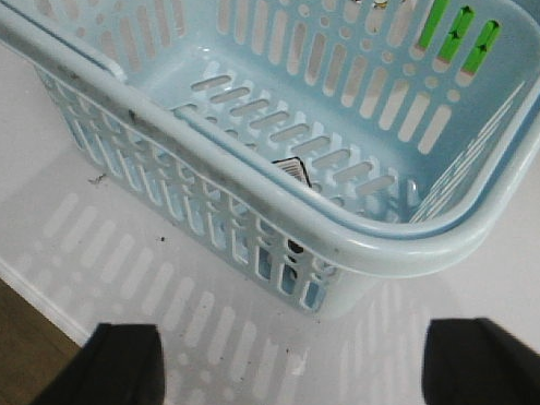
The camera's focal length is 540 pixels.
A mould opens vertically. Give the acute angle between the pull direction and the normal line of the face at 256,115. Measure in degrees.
1
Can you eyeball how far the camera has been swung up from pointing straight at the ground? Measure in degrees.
31
